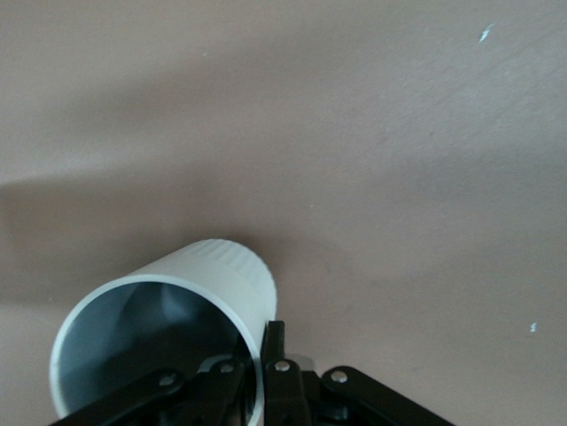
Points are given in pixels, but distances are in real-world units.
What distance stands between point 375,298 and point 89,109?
0.740 ft

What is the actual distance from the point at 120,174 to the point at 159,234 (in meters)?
0.05

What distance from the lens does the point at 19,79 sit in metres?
0.23

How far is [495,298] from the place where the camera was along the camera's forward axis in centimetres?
21.2

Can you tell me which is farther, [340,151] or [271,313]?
[340,151]

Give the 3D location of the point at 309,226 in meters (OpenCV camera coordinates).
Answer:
(0.015, 0.008, 0.219)

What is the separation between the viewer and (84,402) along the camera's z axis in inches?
5.55

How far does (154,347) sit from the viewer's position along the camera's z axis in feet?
0.63

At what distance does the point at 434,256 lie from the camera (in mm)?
213

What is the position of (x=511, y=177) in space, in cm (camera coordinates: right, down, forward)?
(13.5, -2.2, 20.4)

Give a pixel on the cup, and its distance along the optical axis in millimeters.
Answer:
(207, 293), 133 millimeters

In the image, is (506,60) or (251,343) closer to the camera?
(251,343)

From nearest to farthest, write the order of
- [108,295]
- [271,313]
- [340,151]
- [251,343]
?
1. [251,343]
2. [108,295]
3. [271,313]
4. [340,151]

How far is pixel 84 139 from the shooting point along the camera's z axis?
0.755 feet

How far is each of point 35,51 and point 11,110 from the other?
0.145 ft

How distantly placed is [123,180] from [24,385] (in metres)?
0.18

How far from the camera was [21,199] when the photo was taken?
0.789 feet

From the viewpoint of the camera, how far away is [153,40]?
21.7cm
